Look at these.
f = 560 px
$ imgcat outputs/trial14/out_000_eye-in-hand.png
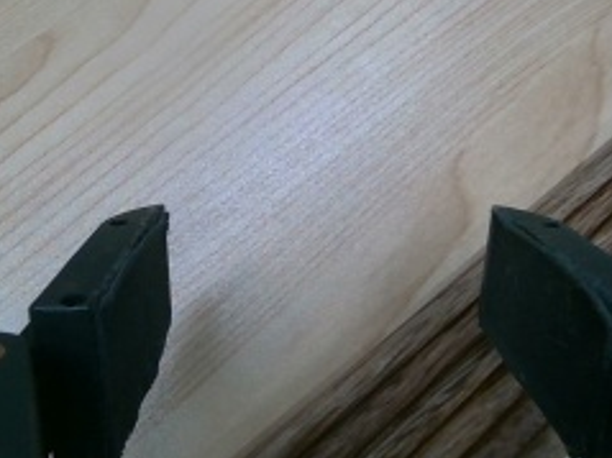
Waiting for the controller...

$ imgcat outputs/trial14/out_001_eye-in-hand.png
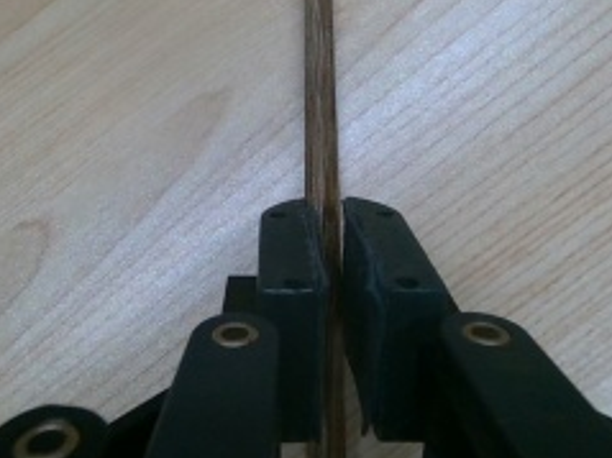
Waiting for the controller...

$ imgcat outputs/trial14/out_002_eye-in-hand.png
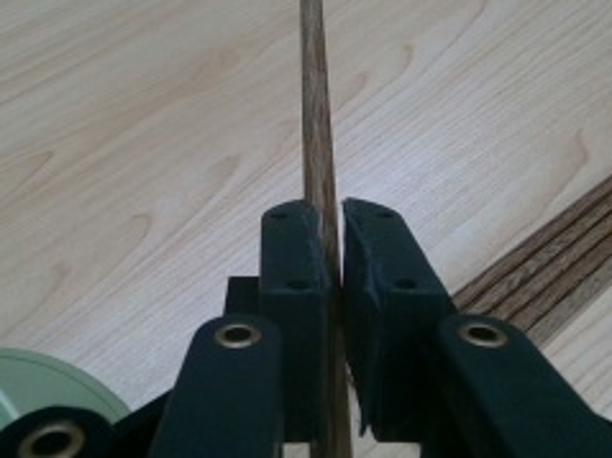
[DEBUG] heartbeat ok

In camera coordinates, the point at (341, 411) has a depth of 8.7 centimetres.
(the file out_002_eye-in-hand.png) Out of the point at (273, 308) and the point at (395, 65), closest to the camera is the point at (273, 308).
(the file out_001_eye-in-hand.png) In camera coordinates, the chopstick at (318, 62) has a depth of 12.5 centimetres.
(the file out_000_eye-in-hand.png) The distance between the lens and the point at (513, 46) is 14.3 centimetres.
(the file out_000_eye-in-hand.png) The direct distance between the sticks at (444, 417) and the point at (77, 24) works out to 12.8 centimetres.
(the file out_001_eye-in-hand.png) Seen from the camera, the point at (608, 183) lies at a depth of 11.3 centimetres.
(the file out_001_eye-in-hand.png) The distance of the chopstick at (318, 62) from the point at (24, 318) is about 8.6 centimetres.
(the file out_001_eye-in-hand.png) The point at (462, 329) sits 7.3 centimetres from the camera.
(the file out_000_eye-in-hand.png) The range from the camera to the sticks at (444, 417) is 10.6 centimetres.
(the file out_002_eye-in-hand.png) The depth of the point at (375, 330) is 8.1 centimetres.
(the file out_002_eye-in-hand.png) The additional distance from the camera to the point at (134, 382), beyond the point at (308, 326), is 12.8 centimetres.
